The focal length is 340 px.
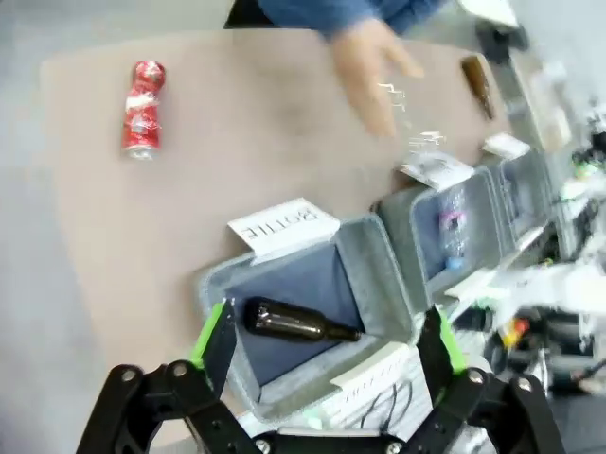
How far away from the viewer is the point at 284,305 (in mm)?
455

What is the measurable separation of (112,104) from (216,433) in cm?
45.1

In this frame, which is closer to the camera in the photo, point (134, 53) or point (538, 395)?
point (538, 395)

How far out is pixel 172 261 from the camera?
1.344 ft

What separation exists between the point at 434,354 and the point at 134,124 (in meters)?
0.383

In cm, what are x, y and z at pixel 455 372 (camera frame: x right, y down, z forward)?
(4.8, 4.2, 10.1)

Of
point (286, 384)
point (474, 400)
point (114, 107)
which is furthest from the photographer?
point (286, 384)

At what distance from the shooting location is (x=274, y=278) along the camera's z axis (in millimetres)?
495

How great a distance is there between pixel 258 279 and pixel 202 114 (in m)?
0.246

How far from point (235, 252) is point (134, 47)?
0.332m

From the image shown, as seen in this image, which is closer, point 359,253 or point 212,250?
point 212,250

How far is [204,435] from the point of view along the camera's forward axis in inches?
2.95

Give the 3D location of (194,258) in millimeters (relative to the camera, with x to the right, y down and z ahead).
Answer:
(-149, 18, 424)

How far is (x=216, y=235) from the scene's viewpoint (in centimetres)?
44.0

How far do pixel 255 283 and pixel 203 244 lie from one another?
9.5 cm

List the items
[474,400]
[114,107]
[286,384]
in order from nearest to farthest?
[474,400] → [114,107] → [286,384]

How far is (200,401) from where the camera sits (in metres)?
0.087

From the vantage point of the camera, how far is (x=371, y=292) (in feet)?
1.807

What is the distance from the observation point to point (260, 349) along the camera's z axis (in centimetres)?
47.8

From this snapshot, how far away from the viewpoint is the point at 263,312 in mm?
436

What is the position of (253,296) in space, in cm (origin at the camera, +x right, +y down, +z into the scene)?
(-8.0, 7.3, 47.1)

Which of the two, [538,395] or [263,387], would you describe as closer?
[538,395]

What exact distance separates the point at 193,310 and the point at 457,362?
370 mm
